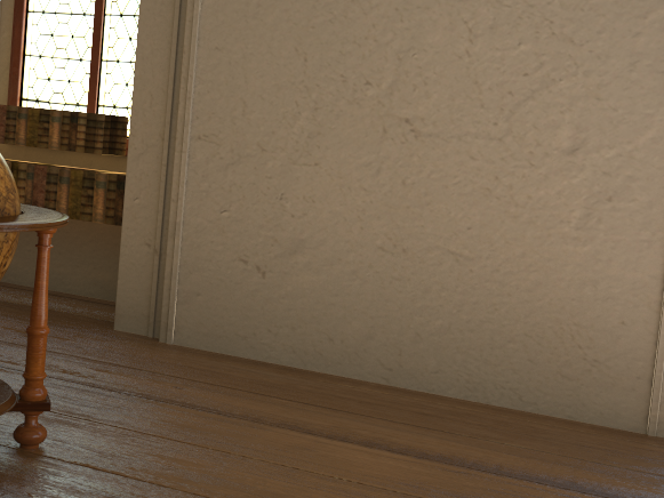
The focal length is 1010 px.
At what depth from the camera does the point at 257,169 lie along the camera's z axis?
6.27m

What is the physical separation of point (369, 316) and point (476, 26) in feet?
5.88

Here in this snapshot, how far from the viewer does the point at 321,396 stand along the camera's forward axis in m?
5.57

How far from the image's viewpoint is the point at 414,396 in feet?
18.9

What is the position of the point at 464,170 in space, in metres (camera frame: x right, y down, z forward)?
(0.75, -0.44, 5.72)

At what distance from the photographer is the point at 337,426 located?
197 inches

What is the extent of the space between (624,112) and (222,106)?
8.10 feet

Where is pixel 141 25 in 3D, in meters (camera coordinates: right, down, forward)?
(-1.25, -1.47, 6.67)

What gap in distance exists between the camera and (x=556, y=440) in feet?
16.8

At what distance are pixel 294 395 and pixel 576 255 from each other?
1719mm

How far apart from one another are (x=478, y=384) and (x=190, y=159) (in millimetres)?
2301

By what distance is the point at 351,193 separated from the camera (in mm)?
6017

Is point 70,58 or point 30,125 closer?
point 30,125

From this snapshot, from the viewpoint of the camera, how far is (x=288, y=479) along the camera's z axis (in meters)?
4.19

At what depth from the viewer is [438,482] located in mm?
4295

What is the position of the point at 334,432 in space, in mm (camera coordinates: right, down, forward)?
(12, 883, 4909)

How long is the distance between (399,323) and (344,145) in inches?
43.5

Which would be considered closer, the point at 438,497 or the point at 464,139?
the point at 438,497

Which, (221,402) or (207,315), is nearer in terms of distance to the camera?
(221,402)

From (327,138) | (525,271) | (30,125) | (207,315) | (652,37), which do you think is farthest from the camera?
(30,125)

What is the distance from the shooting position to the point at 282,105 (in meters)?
6.17

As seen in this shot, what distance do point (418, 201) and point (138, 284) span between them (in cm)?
208

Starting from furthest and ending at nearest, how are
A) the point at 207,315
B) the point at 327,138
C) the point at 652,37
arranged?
the point at 207,315 → the point at 327,138 → the point at 652,37
